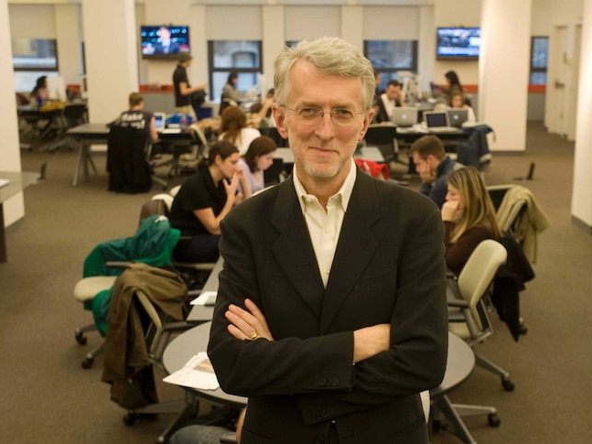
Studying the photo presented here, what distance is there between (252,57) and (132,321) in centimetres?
1624

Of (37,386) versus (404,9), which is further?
(404,9)

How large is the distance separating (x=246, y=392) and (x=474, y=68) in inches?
715

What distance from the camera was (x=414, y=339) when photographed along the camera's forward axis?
1.83 metres

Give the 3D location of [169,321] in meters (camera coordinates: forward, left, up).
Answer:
(4.74, 0.66, -0.52)

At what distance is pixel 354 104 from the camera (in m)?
1.83

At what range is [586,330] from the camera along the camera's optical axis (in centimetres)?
620

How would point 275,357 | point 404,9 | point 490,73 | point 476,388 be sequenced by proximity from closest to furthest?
point 275,357
point 476,388
point 490,73
point 404,9

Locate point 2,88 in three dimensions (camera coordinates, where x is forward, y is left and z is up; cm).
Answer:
(880, 285, 129)

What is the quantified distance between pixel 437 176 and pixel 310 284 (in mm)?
5259

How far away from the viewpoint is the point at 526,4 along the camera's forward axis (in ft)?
47.3

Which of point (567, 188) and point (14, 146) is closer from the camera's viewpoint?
point (14, 146)

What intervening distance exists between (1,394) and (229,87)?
11.4 m

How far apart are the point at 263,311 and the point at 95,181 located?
37.0 feet

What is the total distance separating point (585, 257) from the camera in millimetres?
8197

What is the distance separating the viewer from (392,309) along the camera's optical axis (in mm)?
1852

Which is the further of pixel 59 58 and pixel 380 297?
pixel 59 58

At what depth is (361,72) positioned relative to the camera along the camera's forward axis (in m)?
1.83

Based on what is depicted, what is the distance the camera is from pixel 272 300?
185cm

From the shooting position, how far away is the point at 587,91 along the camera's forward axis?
9040 mm

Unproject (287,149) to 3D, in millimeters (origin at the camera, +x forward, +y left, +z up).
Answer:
(10281, 94, 826)

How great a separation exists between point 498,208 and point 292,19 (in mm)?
13884

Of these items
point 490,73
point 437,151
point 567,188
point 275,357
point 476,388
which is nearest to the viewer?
point 275,357
